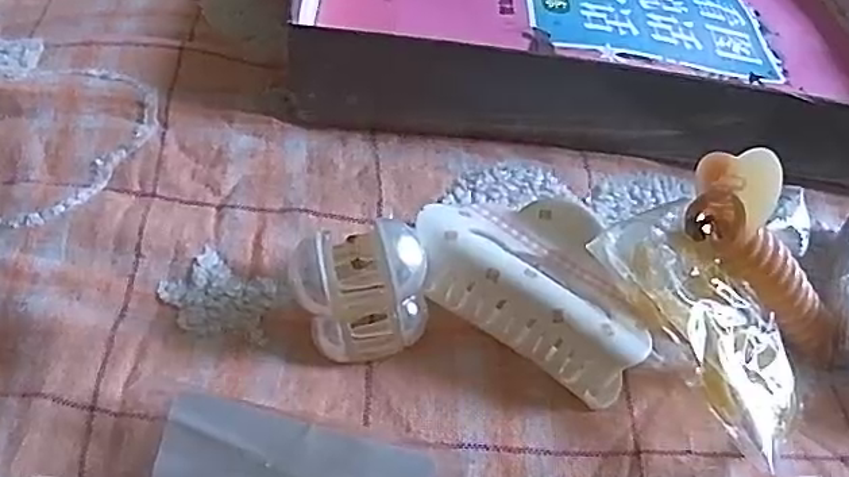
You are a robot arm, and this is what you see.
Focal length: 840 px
Q: Find the pearl clip @ (x=362, y=293) in the image. Is the dark shallow box @ (x=639, y=118) to the right or left of it?
A: right
Q: Seen from the wrist camera, is moving the pearl clip @ (x=362, y=293) toward the orange spiral clip @ (x=774, y=253) a move to the right or to the left?
A: right
Q: With an aperture of 0.017 m, is the gripper wide enough for the pearl clip @ (x=362, y=293)? Return a boolean.
A: false
Q: If someone slid the pearl clip @ (x=362, y=293) over to the dark shallow box @ (x=639, y=118), would it travel up or down in the frame?
A: up
